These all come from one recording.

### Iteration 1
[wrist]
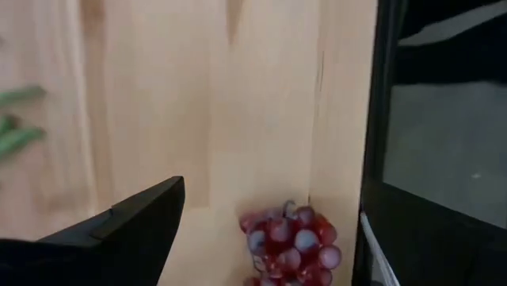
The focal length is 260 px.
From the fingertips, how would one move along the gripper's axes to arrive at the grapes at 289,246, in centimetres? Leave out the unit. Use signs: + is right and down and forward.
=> [1.6, 8.5, 6.2]

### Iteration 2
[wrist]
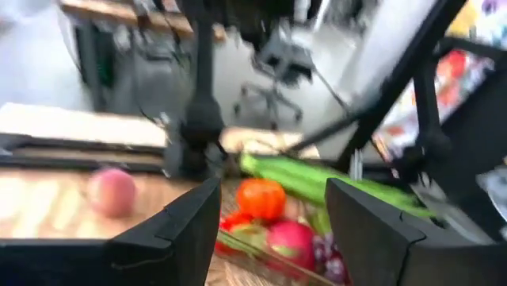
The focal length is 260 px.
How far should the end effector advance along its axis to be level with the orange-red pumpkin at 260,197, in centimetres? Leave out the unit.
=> 26.2
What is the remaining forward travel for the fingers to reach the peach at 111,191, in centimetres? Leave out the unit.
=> 27.3
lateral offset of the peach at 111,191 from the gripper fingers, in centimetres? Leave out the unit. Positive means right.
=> -25.0
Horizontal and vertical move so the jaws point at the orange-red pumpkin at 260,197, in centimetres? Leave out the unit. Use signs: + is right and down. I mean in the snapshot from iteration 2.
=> [-0.3, 16.4]
